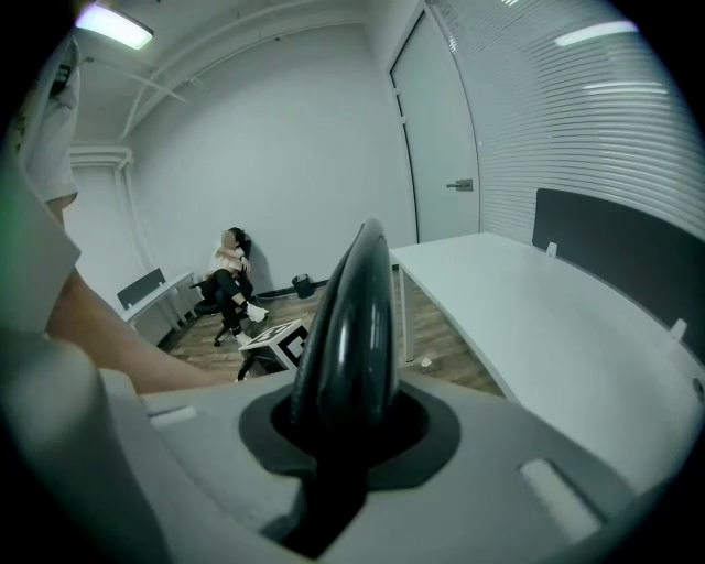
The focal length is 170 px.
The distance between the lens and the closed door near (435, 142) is 96.9 centimetres.
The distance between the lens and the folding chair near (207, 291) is 125.6 centimetres.
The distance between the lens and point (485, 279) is 40.8 centimetres.
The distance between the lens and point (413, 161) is 140.8 centimetres.
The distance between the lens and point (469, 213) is 88.5 centimetres.
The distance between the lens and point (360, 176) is 163.9 centimetres.
